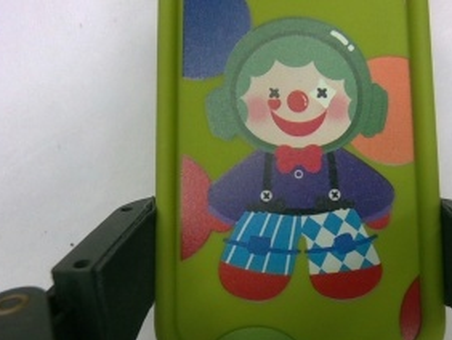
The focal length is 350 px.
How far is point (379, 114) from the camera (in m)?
0.085
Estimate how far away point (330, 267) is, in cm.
8.2
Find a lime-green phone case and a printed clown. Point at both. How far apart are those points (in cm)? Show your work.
Lime-green phone case: pixel (300, 291), depth ~ 8.2 cm
Printed clown: pixel (297, 100), depth ~ 8.5 cm
Offset across the image ~ 4.6 cm
Depth offset = 8.5 - 8.2 = 0.3 cm
Total distance = sqrt(offset across the image**2 + depth offset**2) = sqrt(4.6**2 + 0.3**2) = 4.6 cm
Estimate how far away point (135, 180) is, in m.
0.128
